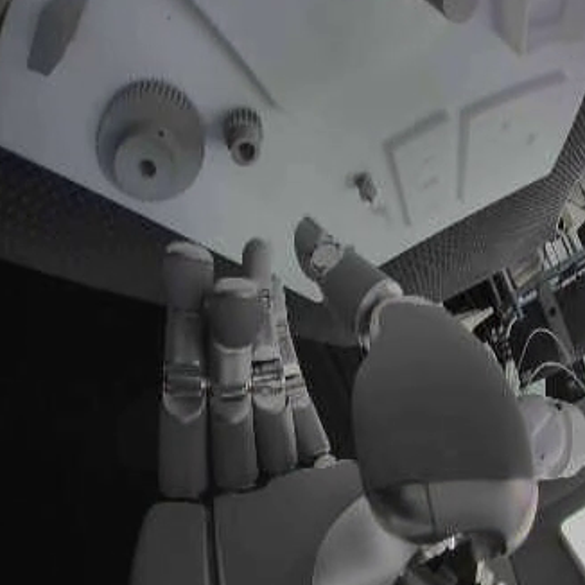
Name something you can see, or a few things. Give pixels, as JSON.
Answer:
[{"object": "large gear", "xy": [148, 137]}]

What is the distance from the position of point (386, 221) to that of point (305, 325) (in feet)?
0.83

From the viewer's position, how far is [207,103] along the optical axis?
0.11 meters

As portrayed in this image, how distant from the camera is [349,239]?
0.828 feet

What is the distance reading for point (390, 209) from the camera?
0.735 feet

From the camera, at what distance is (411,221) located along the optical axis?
9.41 inches

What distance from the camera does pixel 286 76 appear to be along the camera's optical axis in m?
0.10

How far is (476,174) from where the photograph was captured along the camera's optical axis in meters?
0.19

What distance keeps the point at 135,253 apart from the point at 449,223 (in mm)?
348

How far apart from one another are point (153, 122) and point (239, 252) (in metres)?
0.13

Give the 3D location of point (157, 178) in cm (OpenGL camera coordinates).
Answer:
(-7.9, 5.3, -12.5)

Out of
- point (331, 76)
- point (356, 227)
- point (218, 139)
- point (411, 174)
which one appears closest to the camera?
point (331, 76)

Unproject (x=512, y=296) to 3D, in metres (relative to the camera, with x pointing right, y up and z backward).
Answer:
(1.033, 0.012, -0.834)

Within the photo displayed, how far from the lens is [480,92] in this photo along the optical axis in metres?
0.12

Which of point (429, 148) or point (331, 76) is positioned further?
point (429, 148)

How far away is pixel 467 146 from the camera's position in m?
0.16

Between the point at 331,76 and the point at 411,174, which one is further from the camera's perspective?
the point at 411,174

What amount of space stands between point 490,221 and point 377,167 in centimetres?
25.0
